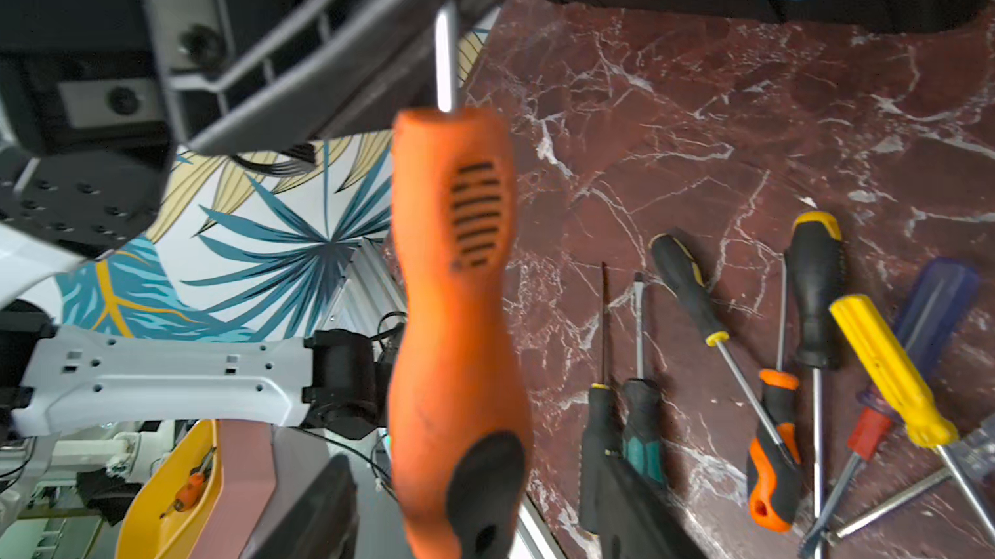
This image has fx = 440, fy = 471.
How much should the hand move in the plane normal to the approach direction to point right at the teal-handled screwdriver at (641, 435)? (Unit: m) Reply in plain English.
The gripper should go 0.115 m right and 0.166 m down.

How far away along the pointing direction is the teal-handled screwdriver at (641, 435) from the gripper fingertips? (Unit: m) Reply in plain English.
That'd be 0.150 m.

